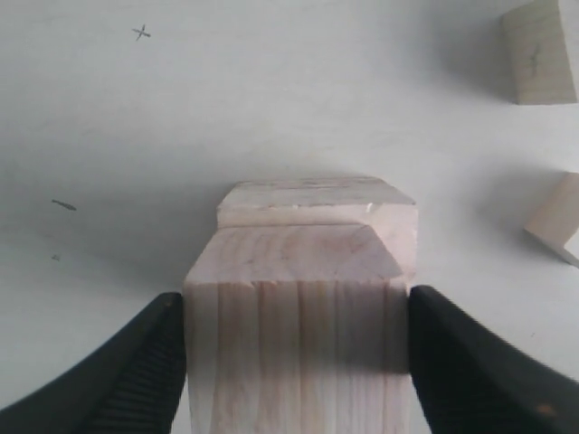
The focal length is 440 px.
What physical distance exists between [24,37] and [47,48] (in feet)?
0.04

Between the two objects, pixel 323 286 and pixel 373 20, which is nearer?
pixel 323 286

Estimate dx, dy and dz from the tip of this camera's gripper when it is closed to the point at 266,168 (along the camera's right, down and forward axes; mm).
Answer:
(-14, -51, 130)

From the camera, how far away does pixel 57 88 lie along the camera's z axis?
243mm

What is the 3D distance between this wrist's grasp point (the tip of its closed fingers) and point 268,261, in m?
0.02

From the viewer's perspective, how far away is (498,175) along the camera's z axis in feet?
0.82

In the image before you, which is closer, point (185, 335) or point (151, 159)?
point (185, 335)

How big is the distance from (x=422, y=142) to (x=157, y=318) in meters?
0.19

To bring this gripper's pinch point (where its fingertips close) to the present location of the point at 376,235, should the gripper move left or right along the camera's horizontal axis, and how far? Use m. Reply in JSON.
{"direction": "right", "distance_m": 0.030}

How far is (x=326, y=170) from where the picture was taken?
0.25 m

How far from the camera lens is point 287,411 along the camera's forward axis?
114mm

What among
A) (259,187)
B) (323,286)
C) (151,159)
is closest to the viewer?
(323,286)

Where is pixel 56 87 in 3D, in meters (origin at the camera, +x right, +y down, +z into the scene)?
(-0.125, -0.061, 0.243)

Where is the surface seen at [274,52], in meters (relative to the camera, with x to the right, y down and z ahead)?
(-0.007, -0.078, 0.239)

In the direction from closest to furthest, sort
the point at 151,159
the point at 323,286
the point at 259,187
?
the point at 323,286 → the point at 259,187 → the point at 151,159

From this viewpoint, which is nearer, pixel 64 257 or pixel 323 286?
pixel 323 286

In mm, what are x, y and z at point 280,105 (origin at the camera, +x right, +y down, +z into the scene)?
(-4, -51, 244)

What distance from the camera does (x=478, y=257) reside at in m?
0.26

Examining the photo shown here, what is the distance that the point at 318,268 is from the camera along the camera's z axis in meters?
0.12

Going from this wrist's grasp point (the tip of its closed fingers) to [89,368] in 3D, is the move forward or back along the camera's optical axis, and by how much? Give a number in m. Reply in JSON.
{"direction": "back", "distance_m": 0.038}

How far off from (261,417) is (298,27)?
19.1cm

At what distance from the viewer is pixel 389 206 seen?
174mm

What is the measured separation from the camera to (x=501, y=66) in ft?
0.78

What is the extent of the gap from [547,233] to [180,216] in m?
0.20

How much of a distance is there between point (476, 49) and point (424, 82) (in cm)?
3.1

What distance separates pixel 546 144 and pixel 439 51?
3.09 inches

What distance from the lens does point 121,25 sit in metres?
0.24
